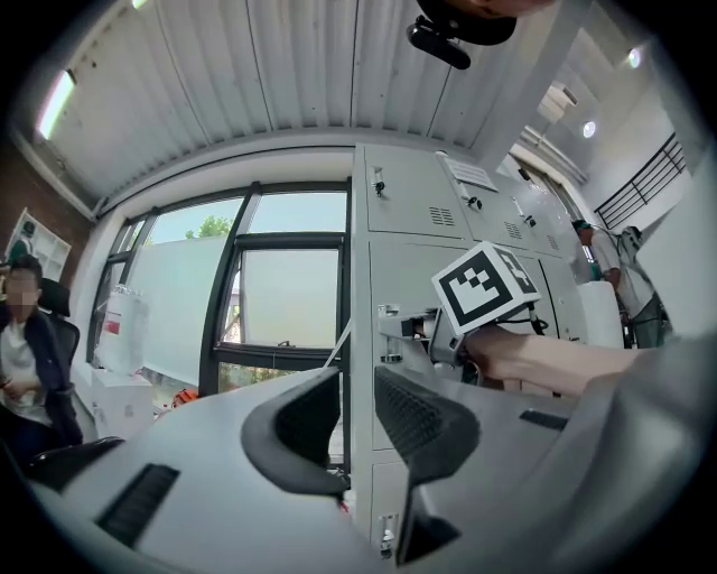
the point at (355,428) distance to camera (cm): 24.0
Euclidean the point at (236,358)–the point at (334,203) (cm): 140.3
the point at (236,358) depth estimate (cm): 86.4
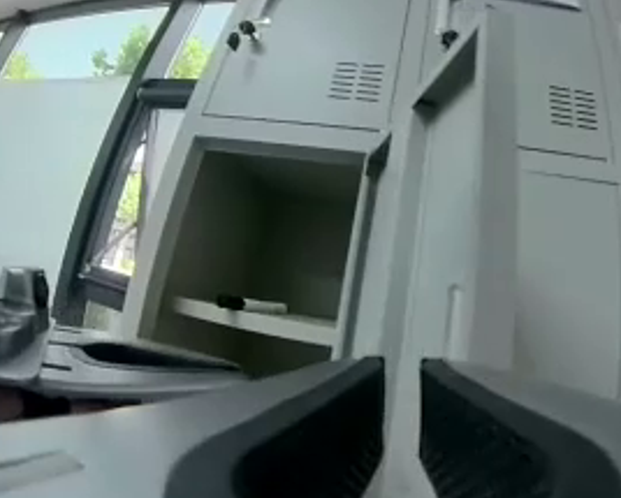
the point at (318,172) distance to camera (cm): 53.3
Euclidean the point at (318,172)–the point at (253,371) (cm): 48.2
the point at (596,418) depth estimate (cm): 5.6
